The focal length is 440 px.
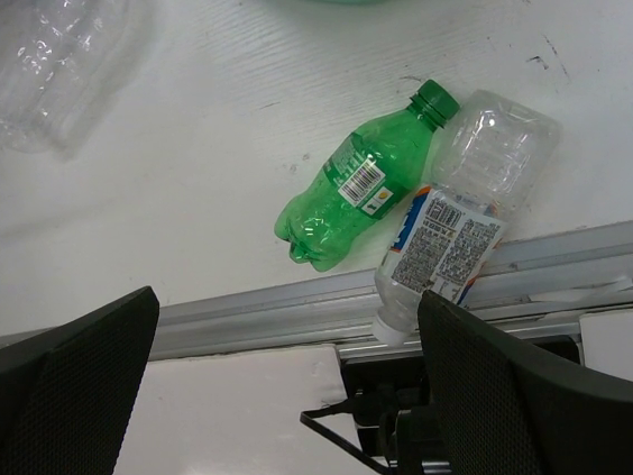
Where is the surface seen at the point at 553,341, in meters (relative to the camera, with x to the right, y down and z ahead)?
(0.194, 0.085, 0.360)

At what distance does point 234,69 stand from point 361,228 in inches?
6.77

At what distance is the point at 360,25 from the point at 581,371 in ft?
1.026

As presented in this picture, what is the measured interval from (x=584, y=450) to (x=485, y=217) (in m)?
0.241

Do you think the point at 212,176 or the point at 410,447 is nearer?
the point at 410,447

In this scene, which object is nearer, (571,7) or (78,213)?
(571,7)

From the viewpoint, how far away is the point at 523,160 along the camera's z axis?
0.978 feet

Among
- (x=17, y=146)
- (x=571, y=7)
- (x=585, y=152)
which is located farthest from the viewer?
(x=17, y=146)

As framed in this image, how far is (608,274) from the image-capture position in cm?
35.5

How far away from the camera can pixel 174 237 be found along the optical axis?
0.424 meters

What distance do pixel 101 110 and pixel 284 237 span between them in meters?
0.220

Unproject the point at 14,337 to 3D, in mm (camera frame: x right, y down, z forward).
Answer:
(-371, 122, 520)

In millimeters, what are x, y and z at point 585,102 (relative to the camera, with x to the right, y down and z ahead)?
(187, -94, 311)

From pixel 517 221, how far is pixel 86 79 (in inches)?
15.55

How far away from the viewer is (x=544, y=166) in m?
0.327

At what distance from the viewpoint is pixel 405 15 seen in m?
0.323

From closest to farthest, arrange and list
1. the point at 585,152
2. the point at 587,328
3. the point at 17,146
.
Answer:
the point at 585,152 < the point at 587,328 < the point at 17,146

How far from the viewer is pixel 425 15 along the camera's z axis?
1.051 feet

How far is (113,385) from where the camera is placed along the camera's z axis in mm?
115

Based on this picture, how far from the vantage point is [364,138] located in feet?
1.015

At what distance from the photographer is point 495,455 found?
0.087 m

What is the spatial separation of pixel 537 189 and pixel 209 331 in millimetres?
330

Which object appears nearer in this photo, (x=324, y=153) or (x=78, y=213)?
(x=324, y=153)
